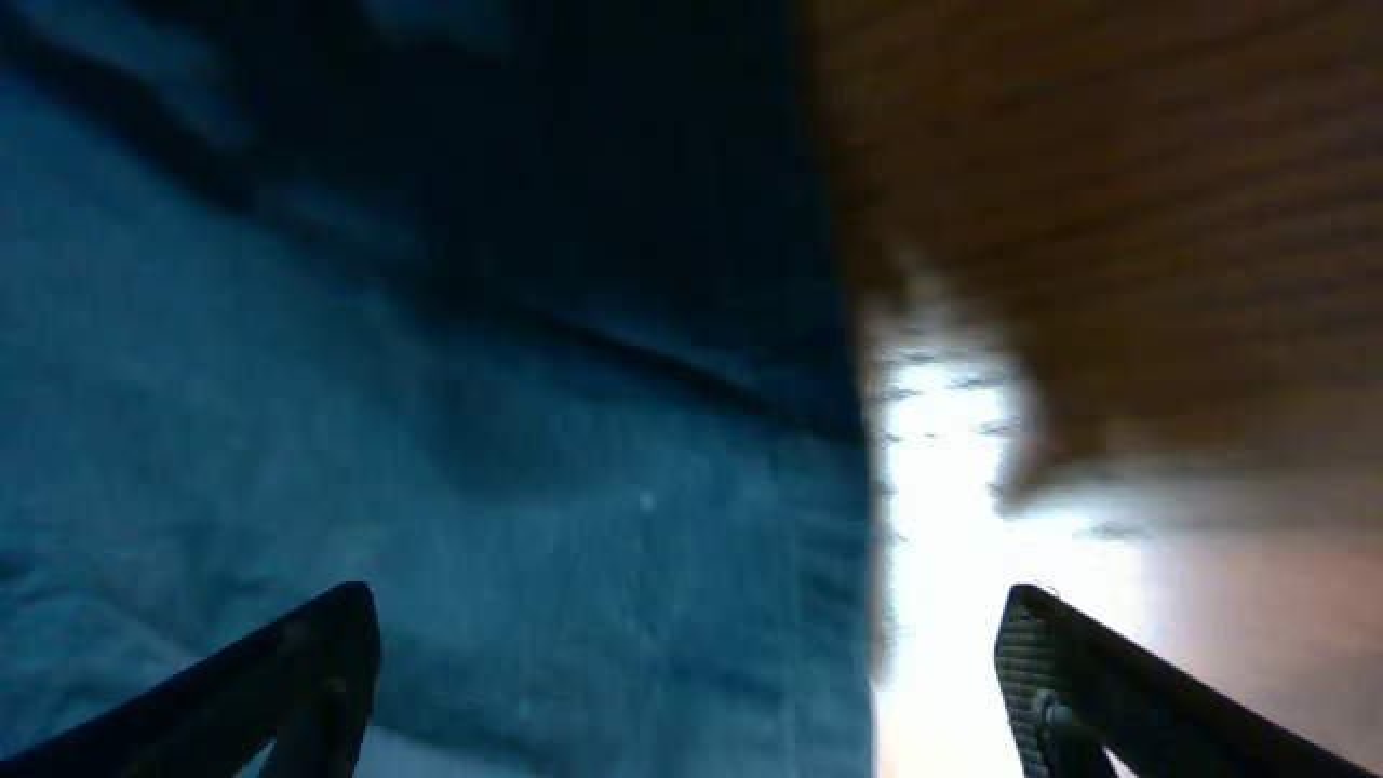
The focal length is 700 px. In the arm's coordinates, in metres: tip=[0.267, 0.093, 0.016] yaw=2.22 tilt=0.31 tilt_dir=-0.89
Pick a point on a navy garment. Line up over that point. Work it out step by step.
Navy garment: pixel (424, 344)
Going straight down, the gripper lands at: (738, 517)
Gap right in the picture ≈ -0.059 m
Gap up in the picture ≈ 0.025 m
Picture right, in the arm's axes = (cos(yaw), sin(yaw)) = (cos(2.22), sin(2.22)) = (-0.605, 0.797)
Picture up, in the arm's axes = (-sin(yaw), cos(yaw)) = (-0.797, -0.605)
Move = gap right × picture right + gap up × picture up = -0.059 × (-0.605, 0.797) + 0.025 × (-0.797, -0.605) = (0.016, -0.062) m
Goal = tip + move = (0.267, 0.093) + (0.016, -0.062) = (0.283, 0.031) m
Length of the move = √(0.016² + (-0.062)²) = 0.064 m
Already lined up (within 0.02 m)? 0.064 ≥ 0.02, so no
